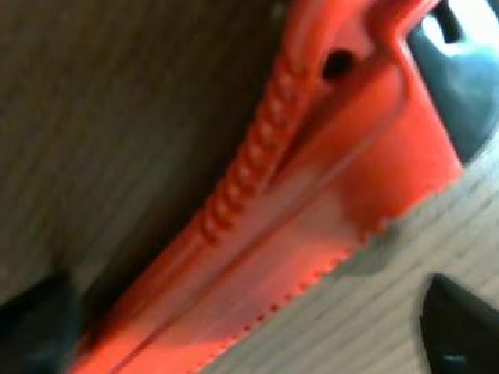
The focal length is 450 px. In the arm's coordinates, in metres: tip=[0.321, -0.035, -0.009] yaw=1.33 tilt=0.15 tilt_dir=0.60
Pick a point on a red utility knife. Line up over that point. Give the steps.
Red utility knife: pixel (384, 103)
Spot straight below the gripper: (238, 296)
Gap right in the picture ≈ 0.018 m
Gap up in the picture ≈ 0.051 m
Picture right, in the arm's axes = (cos(yaw), sin(yaw)) = (cos(1.33), sin(1.33)) = (0.238, 0.971)
Picture up, in the arm's axes = (-sin(yaw), cos(yaw)) = (-0.971, 0.238)
Move = gap right * picture right + gap up * picture up = 0.018 * (0.238, 0.971) + 0.051 * (-0.971, 0.238) = (-0.045, 0.030) m
Goal = tip + move = (0.321, -0.035) + (-0.045, 0.030) = (0.276, -0.005) m
Distance to move = sqrt((-0.045)^2 + 0.030^2) = 0.054 m
Already lined up (within 0.02 m)? 0.054 >= 0.02, so no
